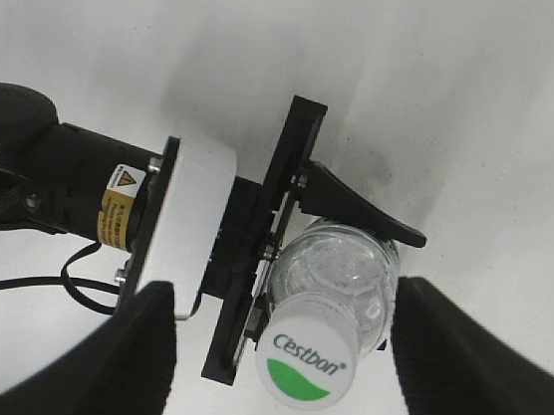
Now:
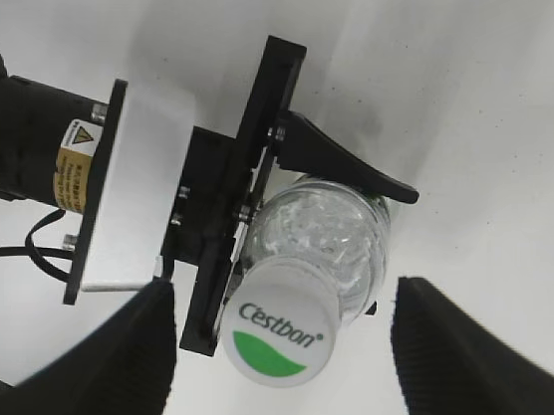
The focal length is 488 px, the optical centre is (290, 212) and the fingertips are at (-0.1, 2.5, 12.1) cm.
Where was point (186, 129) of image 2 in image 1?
[229, 180]
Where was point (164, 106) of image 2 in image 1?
[212, 161]
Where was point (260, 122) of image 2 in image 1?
[284, 171]
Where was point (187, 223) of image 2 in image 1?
[217, 260]
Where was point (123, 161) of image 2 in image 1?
[175, 206]
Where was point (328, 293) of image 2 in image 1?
[348, 327]
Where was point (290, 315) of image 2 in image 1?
[317, 345]
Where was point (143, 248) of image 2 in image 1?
[186, 282]
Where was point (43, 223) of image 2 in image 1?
[79, 255]
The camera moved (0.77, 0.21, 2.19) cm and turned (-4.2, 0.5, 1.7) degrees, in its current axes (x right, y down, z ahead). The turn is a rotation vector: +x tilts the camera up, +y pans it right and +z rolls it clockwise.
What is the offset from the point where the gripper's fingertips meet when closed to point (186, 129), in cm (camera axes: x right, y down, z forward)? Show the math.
In image 1: (229, 180)
Lens distortion: small
Corrected for the turn = (229, 180) rotated by (4.2, -0.5, -1.7) degrees = (223, 146)
Disparity in x = 223 - 186 = 37 px
Pixels from centre = 223 - 290 = -67 px
Depth = (focal length · move right - pixels from centre · move ahead) / disparity = (488 · 0.77 - (-67) · 2.19) / 37 = (375.76 - (-146.73)) / 37 = 522.49 / 37 = 14.1 cm
Right of the camera = (x - centre x) · depth / focal length = (186 - 290) · 14.1 / 488 = -3.0 cm
Down from the camera = (y - centre y) · depth / focal length = (129 - 212) · 14.1 / 488 = -2.4 cm
Offset = (right, down, depth) - fingertips = (-3.0, -2.4, 14.1) - (-0.1, 2.5, 12.1) = (-2.9, -4.9, 2.0) cm
Would closing now pinch that exact spot? no
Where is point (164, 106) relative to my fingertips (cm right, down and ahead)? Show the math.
In image 1: (212, 161)
Lens distortion: small
Corrected for the turn = (212, 161) rotated by (4.2, -0.5, -1.7) degrees = (205, 127)
Disparity in x = 205 - 164 = 41 px
Pixels from centre = 205 - 290 = -85 px
Depth = (focal length · move right - pixels from centre · move ahead) / disparity = (488 · 0.77 - (-85) · 2.19) / 41 = (375.76 - (-186.15)) / 41 = 561.91 / 41 = 13.7 cm
Right of the camera = (x - centre x) · depth / focal length = (164 - 290) · 13.7 / 488 = -3.5 cm
Down from the camera = (y - centre y) · depth / focal length = (106 - 212) · 13.7 / 488 = -3.0 cm
Offset = (right, down, depth) - fingertips = (-3.5, -3.0, 13.7) - (-0.1, 2.5, 12.1) = (-3.4, -5.5, 1.6) cm
Would closing now pinch that exact spot? no
